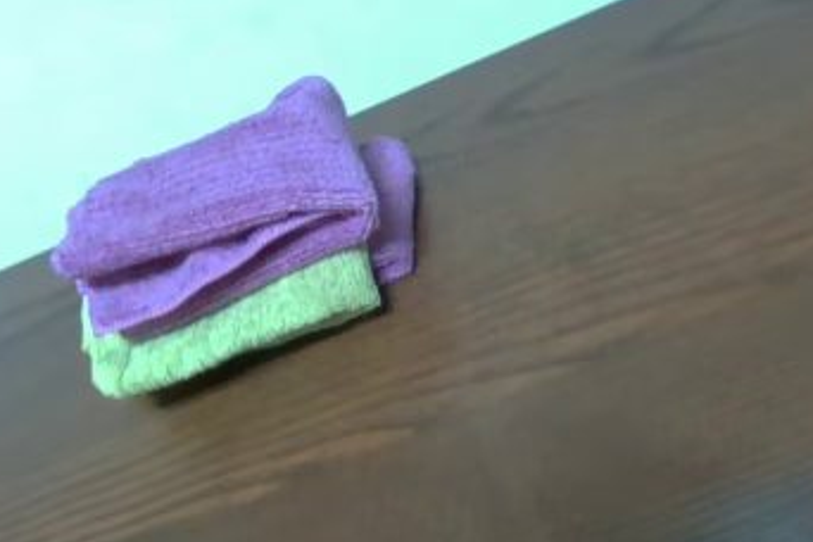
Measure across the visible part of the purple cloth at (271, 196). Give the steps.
True size ≈ 19.1 cm
Edges: (60, 245), (412, 164)
Apparent size = sqrt((412 - 60)^2 + (245 - 164)^2) = 361 px
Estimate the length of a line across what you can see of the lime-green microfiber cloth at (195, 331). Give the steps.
True size ≈ 14.3 cm
Edges: (88, 354), (378, 293)
Apparent size = sqrt((378 - 88)^2 + (354 - 293)^2) = 296 px
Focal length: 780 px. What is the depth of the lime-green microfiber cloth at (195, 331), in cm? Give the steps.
Depth = focal length * true size / apparent size = 780 * 14.3 / 296 = 37.7 cm
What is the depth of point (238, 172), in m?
0.37
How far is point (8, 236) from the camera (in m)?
0.61
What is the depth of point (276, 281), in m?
0.38
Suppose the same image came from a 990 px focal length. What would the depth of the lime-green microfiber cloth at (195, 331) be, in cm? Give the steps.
Depth = focal length * true size / apparent size = 990 * 14.3 / 296 = 47.8 cm
